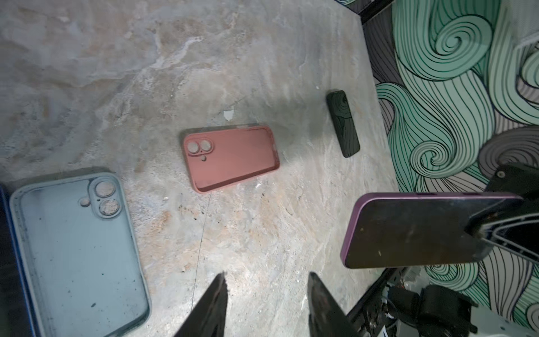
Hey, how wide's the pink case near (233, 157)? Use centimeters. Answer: 7.8 cm
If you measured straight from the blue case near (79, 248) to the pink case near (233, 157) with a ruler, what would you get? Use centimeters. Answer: 18.8 cm
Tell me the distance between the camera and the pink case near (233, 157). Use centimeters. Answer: 28.5 cm
